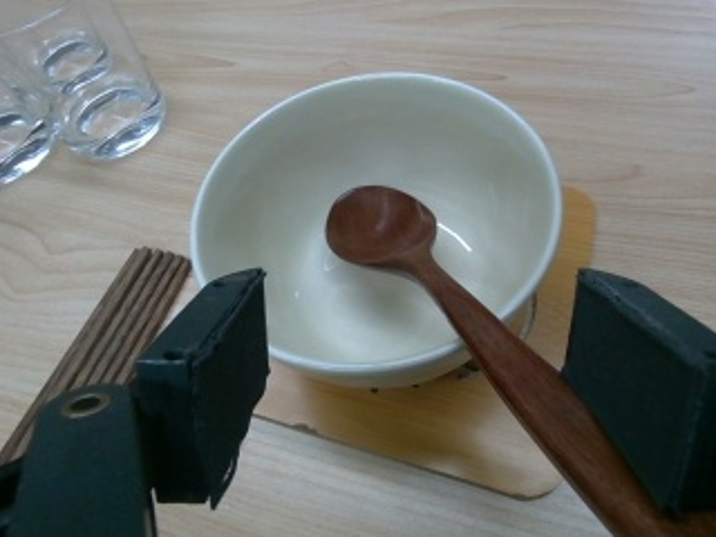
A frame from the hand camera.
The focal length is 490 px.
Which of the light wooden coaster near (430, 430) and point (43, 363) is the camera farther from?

point (43, 363)

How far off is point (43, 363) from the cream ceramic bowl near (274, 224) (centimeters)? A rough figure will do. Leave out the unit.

13

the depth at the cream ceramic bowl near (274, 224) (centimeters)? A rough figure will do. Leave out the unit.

20

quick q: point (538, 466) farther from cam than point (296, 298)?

No

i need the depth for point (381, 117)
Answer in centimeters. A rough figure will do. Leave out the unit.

20

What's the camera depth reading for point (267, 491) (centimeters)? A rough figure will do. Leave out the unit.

18

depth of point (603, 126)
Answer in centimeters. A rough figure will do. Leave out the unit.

24

